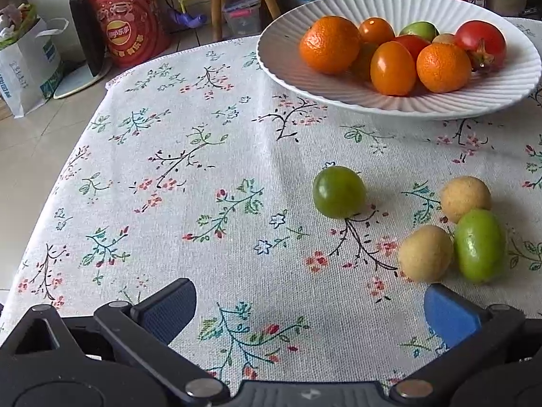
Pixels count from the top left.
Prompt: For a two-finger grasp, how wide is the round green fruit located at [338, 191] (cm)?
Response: Around 2.7 centimetres, I'd say.

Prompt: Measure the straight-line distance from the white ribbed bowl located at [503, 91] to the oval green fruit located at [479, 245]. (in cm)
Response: Close to 10.6 centimetres.

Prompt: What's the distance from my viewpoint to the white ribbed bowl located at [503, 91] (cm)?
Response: It's about 18.6 centimetres away.

